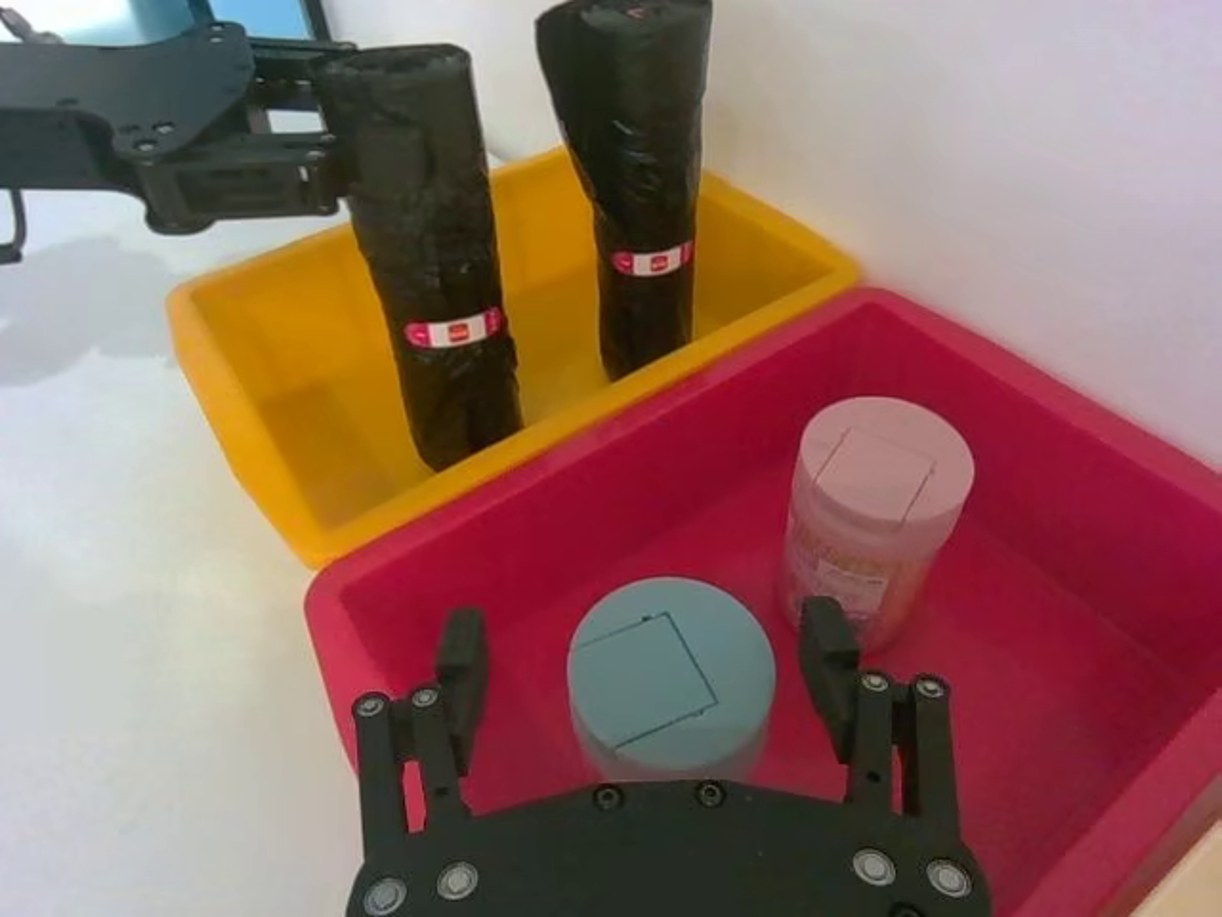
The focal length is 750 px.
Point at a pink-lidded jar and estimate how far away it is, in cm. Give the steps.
Location: (875, 509)
Edges: (794, 481), (939, 549)
Size in pixels = sqrt((939 - 794)^2 + (549 - 481)^2) = 160 px
True size: about 4.5 cm
Distance from the camera = focal length * true size / size in pixels = 750 * 4.5 / 160 = 21.1 cm
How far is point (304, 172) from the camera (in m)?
0.211
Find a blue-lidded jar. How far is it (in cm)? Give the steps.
Location: (671, 679)
Edges: (568, 677), (774, 677)
Size in pixels = 774 - 568 = 206 px
True size: about 4.7 cm
Distance from the camera = focal length * true size / size in pixels = 750 * 4.7 / 206 = 17.1 cm
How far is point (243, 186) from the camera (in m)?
0.210
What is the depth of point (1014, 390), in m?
0.255
